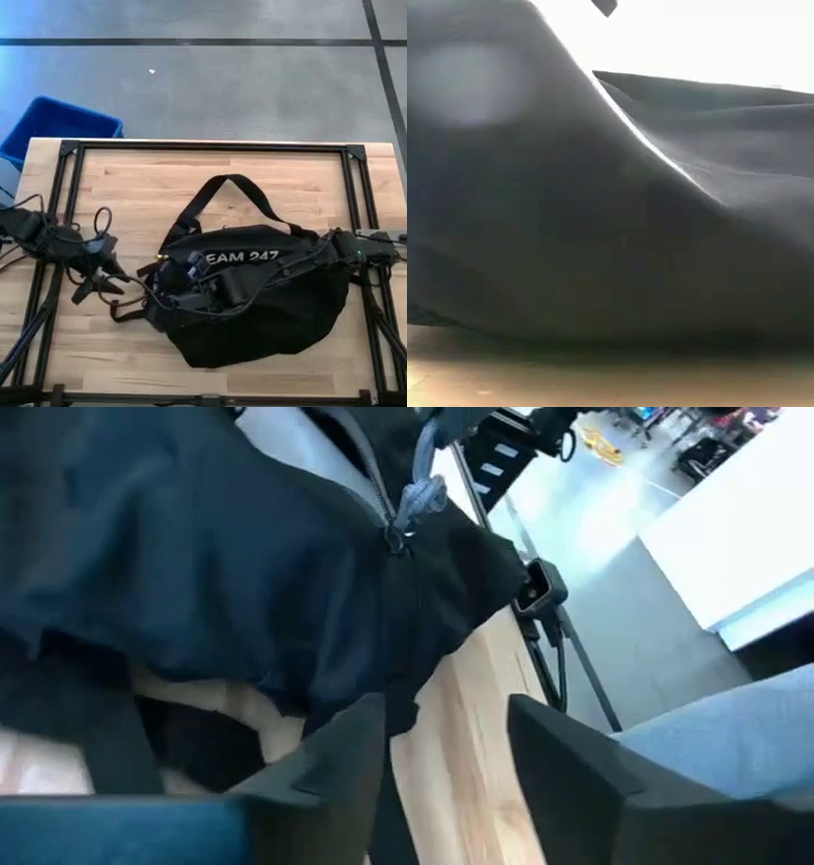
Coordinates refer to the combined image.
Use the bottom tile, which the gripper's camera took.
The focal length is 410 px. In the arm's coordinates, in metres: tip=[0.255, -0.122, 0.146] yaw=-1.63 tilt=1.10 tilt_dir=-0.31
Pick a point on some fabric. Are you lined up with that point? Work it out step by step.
Fabric: at (191, 559)
Going straight down, the gripper lands at: (300, 842)
Error right in the image ≈ -0.087 m
Error up in the image ≈ 0.087 m
Image right, in the arm's axes = (cos(yaw), sin(yaw)) = (cos(-1.63), sin(-1.63)) = (-0.059, -0.998)
Image up, in the arm's axes = (-sin(yaw), cos(yaw)) = (0.998, -0.059)
Move = error right × image right + error up × image up = -0.087 × (-0.059, -0.998) + 0.087 × (0.998, -0.059) = (0.092, 0.082) m
Target = tip + move = (0.255, -0.122) + (0.092, 0.082) = (0.347, -0.040) m
Distance to move = √(0.092² + 0.082²) = 0.123 m
Lined up (within 0.02 m)? 0.123 ≥ 0.02, so no
